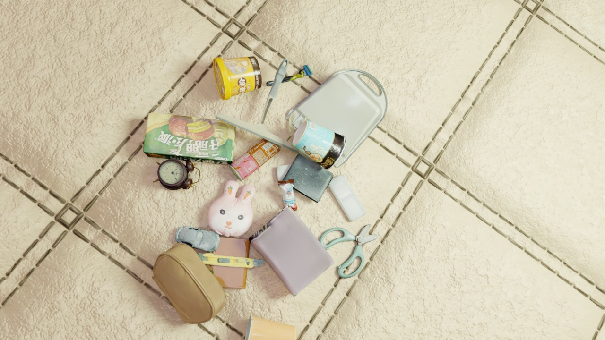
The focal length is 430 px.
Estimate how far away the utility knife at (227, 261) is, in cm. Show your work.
Opposite edges: (200, 258), (263, 263)
True size parallel to the image plane ≈ 16.8 cm
Size in pixels = √((263 - 200)² + (263 - 258)²) = 63 px
Depth = focal length × true size / size in pixels = 430 × 16.8 / 63 = 114.7 cm
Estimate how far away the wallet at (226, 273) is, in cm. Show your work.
Opposite edges: (230, 237), (230, 288)
True size parallel to the image plane ≈ 13.6 cm
Size in pixels = 288 - 237 = 51 px
Depth = focal length × true size / size in pixels = 430 × 13.6 / 51 = 114.7 cm
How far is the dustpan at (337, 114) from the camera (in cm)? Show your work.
Opposite edges: (286, 118), (386, 96)
True size parallel to the image plane ≈ 30.8 cm
Size in pixels = √((386 - 286)² + (118 - 96)²) = 102 px
Depth = focal length × true size / size in pixels = 430 × 30.8 / 102 = 129.8 cm
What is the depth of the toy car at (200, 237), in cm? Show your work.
Opposite edges: (176, 232), (218, 244)
True size parallel to the image plane ≈ 11.7 cm
Size in pixels = √((218 - 176)² + (244 - 232)²) = 44 px
Depth = focal length × true size / size in pixels = 430 × 11.7 / 44 = 114.3 cm
